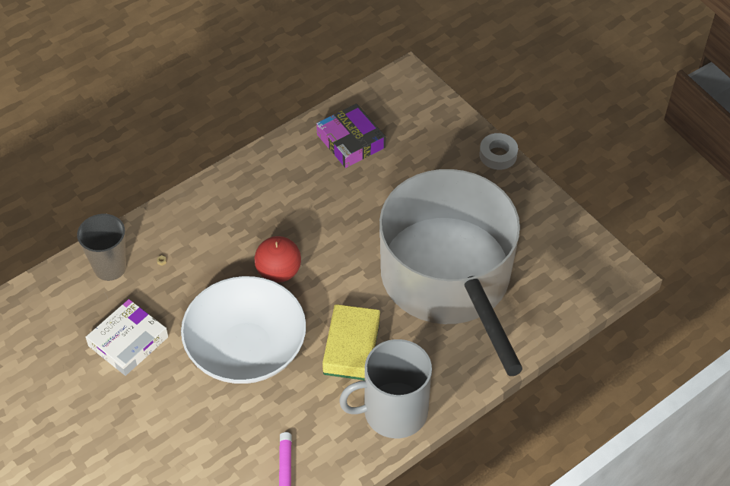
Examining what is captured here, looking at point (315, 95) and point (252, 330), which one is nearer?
point (252, 330)

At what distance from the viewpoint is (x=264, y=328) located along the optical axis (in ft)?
6.371

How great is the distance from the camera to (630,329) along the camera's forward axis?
266.9cm

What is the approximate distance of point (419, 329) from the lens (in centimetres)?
194.6

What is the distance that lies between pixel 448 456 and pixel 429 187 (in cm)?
70.1

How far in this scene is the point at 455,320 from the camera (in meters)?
1.944

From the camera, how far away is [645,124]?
9.797 ft

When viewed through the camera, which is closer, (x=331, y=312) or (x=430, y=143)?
(x=331, y=312)

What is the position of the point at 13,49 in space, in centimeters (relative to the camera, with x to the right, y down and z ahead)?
(-81.5, -44.8, 311.3)

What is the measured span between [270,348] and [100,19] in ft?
4.940

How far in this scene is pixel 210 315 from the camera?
194.0 centimetres

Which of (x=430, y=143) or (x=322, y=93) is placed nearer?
(x=430, y=143)

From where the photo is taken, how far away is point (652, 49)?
312.1 cm

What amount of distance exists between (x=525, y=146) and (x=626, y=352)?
0.550 m

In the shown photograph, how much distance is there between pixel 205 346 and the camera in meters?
1.917

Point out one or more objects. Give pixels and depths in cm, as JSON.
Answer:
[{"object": "box", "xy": [127, 337], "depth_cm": 190.6}, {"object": "bowl", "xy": [243, 329], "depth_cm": 194.0}]

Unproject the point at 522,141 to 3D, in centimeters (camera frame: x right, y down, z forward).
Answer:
(34.7, -22.3, 295.5)

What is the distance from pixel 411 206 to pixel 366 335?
22.7cm
